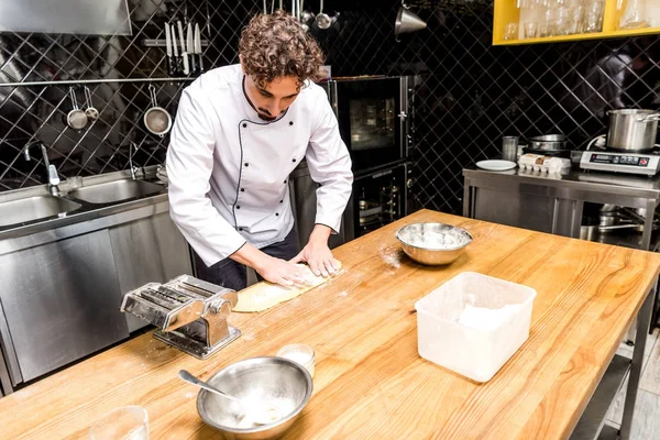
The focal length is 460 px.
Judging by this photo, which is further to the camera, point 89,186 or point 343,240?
point 343,240

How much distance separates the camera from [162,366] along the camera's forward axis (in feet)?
3.49

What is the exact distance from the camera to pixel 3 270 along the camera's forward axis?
201 cm

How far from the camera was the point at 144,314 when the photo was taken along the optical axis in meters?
1.08

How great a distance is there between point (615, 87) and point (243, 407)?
10.2 ft

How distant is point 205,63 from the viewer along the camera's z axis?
10.3 ft

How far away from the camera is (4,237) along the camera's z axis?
77.6 inches

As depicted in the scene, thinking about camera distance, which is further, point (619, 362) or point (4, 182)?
point (4, 182)

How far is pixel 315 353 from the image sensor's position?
1.08 m

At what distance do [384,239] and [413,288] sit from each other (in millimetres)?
423

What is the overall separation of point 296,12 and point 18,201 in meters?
2.20

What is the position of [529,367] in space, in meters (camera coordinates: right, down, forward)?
(0.43, 0.32, 1.01)

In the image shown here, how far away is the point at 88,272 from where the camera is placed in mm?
2275

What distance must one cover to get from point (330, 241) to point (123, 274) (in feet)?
4.83

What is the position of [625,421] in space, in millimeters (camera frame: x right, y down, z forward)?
(1168, 798, 1834)

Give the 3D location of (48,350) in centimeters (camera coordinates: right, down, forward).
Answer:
(-135, 62, 222)

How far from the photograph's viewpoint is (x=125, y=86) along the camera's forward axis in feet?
9.25

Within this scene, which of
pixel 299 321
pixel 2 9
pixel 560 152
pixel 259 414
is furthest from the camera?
pixel 560 152

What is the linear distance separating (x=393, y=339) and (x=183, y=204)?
0.82 m

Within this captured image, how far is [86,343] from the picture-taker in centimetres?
236

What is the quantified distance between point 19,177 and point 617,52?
3.61m

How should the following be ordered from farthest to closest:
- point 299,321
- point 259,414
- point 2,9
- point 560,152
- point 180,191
point 560,152, point 2,9, point 180,191, point 299,321, point 259,414
